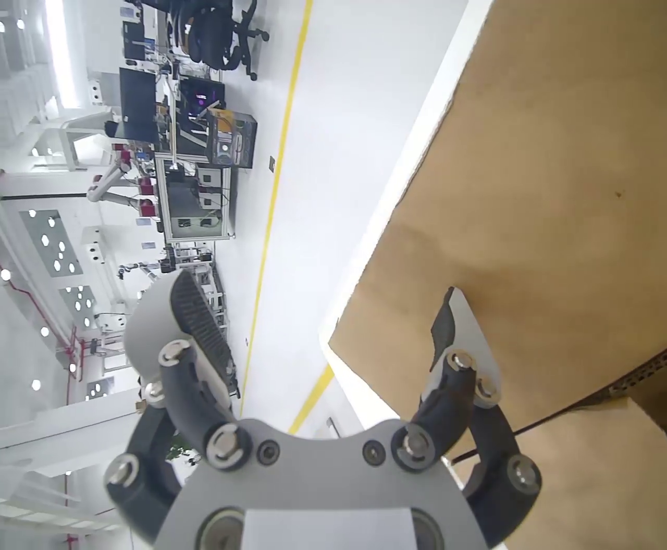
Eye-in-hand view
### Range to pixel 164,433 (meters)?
0.07

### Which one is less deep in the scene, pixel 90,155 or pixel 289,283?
pixel 289,283

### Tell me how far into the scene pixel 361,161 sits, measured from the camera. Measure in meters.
1.29

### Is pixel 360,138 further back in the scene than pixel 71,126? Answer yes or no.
No.

